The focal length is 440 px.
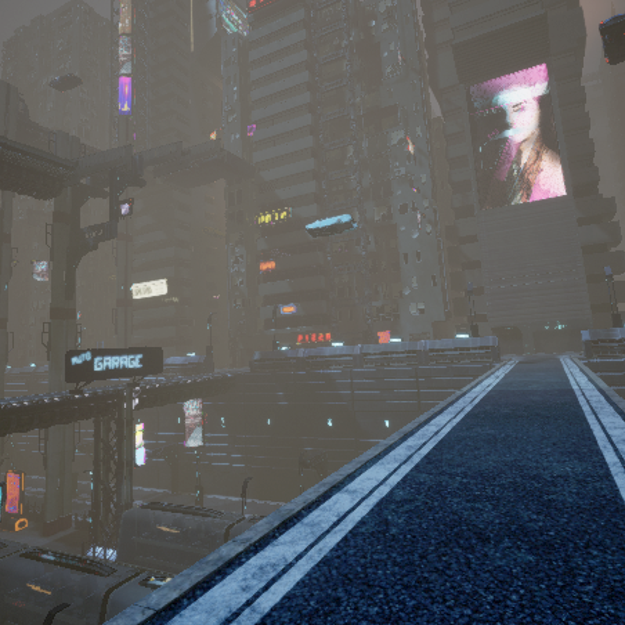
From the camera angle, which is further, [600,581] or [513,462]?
[513,462]

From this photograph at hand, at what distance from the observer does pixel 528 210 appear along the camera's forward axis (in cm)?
4367

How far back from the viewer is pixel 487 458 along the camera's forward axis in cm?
749

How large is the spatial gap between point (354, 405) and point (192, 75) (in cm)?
6455

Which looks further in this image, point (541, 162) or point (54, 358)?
point (541, 162)

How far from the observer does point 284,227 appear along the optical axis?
2214 inches

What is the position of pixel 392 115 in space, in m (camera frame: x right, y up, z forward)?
(10.20, 25.23, 54.16)

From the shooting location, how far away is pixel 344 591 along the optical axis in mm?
3856

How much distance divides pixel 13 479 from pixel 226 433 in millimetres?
28490

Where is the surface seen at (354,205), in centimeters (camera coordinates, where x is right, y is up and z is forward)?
(519, 1312, 5245)

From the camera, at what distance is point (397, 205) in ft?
170

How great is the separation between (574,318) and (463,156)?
72.2ft

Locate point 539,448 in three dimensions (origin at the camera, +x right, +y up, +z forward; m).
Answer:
(4.01, -2.36, 7.84)

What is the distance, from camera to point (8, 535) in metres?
40.4

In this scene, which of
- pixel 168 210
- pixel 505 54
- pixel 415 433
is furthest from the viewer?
pixel 168 210

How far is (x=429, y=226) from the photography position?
164ft

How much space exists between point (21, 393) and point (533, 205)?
69.1 meters

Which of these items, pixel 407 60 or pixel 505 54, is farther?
pixel 407 60

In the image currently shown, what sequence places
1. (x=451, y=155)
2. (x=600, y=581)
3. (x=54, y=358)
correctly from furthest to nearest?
1. (x=451, y=155)
2. (x=54, y=358)
3. (x=600, y=581)

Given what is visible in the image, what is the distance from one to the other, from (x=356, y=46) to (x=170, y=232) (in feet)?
124

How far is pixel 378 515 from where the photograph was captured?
5429 mm

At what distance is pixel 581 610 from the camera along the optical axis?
332cm

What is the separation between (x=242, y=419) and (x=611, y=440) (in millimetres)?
40849
